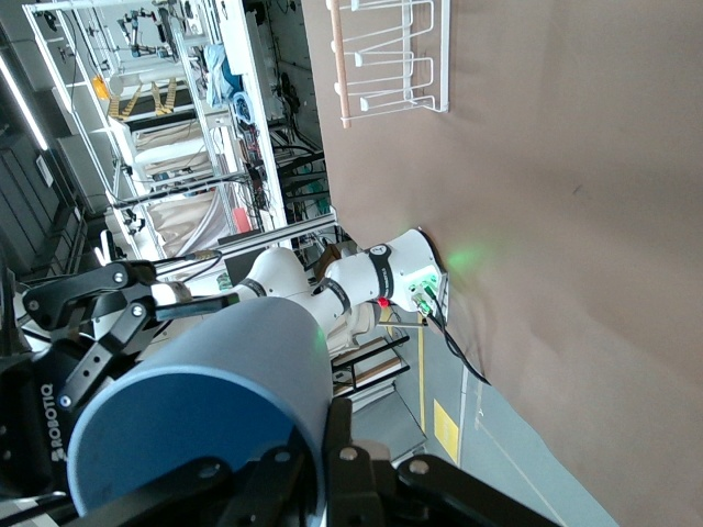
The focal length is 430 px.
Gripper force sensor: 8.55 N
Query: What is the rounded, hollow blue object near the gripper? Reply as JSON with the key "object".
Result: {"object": "cup"}
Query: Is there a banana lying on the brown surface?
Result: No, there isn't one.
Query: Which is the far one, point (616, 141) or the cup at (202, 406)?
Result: point (616, 141)
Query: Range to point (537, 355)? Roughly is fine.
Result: about 77 cm
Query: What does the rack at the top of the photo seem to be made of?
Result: It seems to be made of white coated wire with a wooden dowel or rod along one side.
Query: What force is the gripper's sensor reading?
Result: The gripper's force sensor reads 8.55 N.
